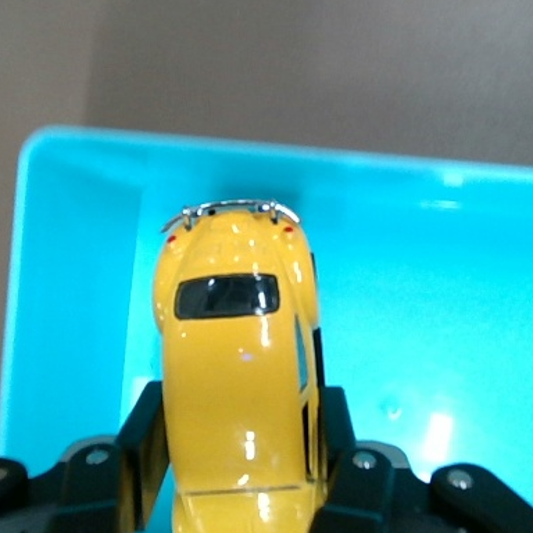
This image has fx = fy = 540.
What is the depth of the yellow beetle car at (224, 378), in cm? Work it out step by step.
Physical size: about 4.2 cm
Edges: (163, 384), (319, 370)
Size in pixels = sqrt((319 - 163)^2 + (384 - 370)^2) = 157 px
Distance = focal length * physical size / size in pixels = 540 * 4.2 / 157 = 14.4 cm
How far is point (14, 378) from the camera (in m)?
0.200
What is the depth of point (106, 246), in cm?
26.7
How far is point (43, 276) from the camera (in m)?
0.215
